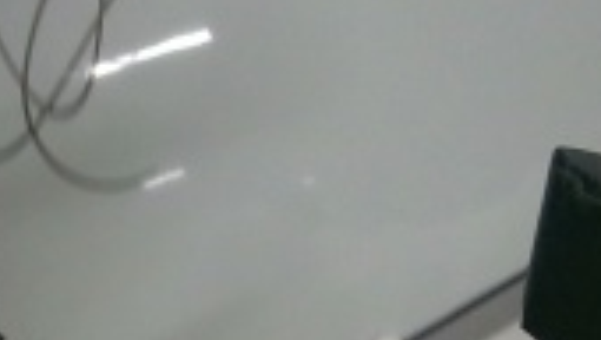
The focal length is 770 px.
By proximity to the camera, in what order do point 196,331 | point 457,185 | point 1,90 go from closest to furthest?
point 1,90 < point 196,331 < point 457,185

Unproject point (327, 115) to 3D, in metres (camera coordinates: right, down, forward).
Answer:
(0.006, -0.014, 0.209)

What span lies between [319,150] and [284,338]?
5.2 centimetres

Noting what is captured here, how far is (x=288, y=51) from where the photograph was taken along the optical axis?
0.654 ft

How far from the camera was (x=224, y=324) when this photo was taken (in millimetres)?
197

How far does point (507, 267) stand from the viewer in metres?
0.26

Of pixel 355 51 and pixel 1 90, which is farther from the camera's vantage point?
pixel 355 51

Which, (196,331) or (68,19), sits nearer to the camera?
(68,19)

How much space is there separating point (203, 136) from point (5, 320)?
2.50 inches

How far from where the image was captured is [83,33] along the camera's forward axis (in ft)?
0.54

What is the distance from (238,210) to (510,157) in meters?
0.10

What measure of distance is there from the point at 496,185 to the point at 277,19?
99 millimetres

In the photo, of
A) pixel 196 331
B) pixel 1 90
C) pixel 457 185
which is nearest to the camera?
pixel 1 90

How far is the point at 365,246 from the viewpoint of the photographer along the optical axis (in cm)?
22.3

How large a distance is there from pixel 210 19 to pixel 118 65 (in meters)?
0.03

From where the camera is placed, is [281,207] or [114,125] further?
[281,207]

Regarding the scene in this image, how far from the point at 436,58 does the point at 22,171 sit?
0.409 ft

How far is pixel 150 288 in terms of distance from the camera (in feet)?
0.60

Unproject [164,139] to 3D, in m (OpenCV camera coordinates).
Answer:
(-0.032, -0.007, 0.180)

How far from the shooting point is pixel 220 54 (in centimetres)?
18.7

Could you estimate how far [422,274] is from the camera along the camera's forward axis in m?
0.24

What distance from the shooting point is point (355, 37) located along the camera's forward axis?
0.21 metres

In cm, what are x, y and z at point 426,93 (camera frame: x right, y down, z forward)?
(3.5, -2.1, 23.0)
